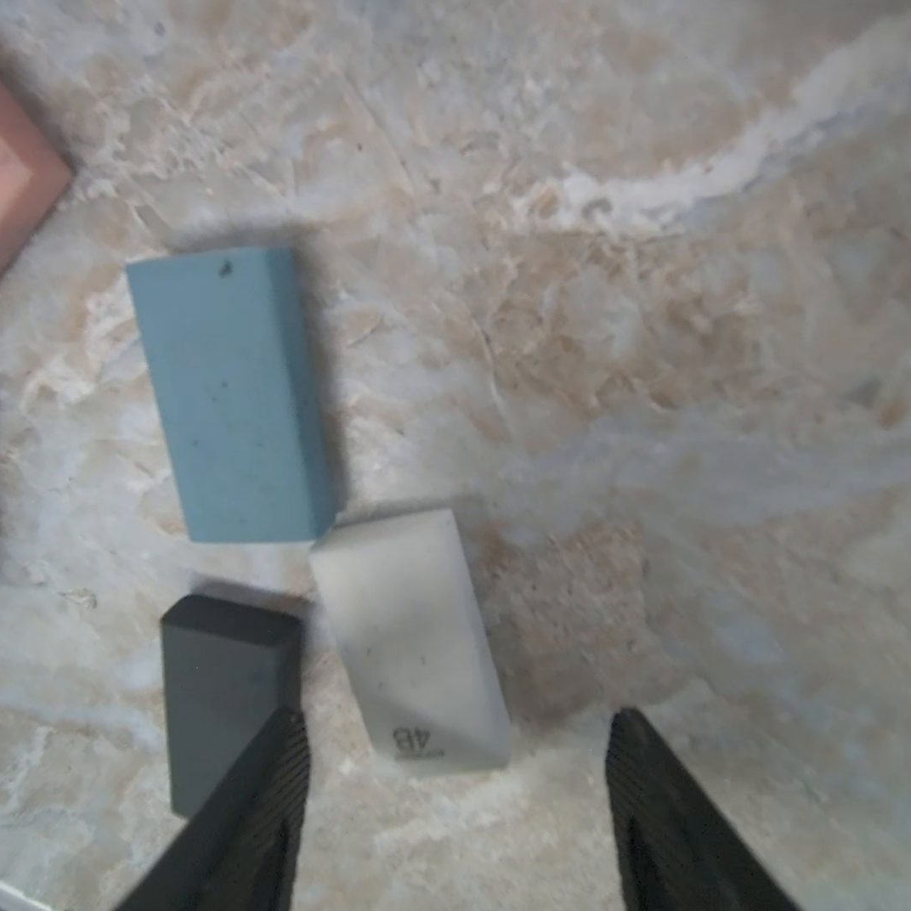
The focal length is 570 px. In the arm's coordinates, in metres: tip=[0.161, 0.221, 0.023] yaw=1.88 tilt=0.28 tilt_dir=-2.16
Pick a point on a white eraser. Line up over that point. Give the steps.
White eraser: at (388, 569)
Where the gripper would land: (470, 719)
Gap right in the picture ≈ -0.014 m
Gap up in the picture ≈ 0.025 m
Picture right, in the arm's axes = (cos(yaw), sin(yaw)) = (cos(1.88), sin(1.88)) = (-0.304, 0.953)
Picture up, in the arm's axes = (-sin(yaw), cos(yaw)) = (-0.953, -0.304)
Move = gap right × picture right + gap up × picture up = -0.014 × (-0.304, 0.953) + 0.025 × (-0.953, -0.304) = (-0.020, -0.021) m
Target = tip + move = (0.161, 0.221) + (-0.020, -0.021) = (0.141, 0.200) m
Length of the move = √((-0.020)² + (-0.021)²) = 0.029 m
Already lined up (within 0.02 m)? 0.029 ≥ 0.02, so no
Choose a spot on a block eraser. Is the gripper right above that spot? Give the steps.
Block eraser: at (218, 303)
Where the gripper would land: (470, 719)
Gap right in the picture ≈ -0.038 m
Gap up in the picture ≈ 0.066 m
Picture right, in the arm's axes = (cos(yaw), sin(yaw)) = (cos(1.88), sin(1.88)) = (-0.304, 0.953)
Picture up, in the arm's axes = (-sin(yaw), cos(yaw)) = (-0.953, -0.304)
Move = gap right × picture right + gap up × picture up = -0.038 × (-0.304, 0.953) + 0.066 × (-0.953, -0.304) = (-0.051, -0.056) m
Target = tip + move = (0.161, 0.221) + (-0.051, -0.056) = (0.110, 0.165) m
Length of the move = √((-0.051)² + (-0.056)²) = 0.076 m
Lined up (within 0.02 m)? 0.076 ≥ 0.02, so no
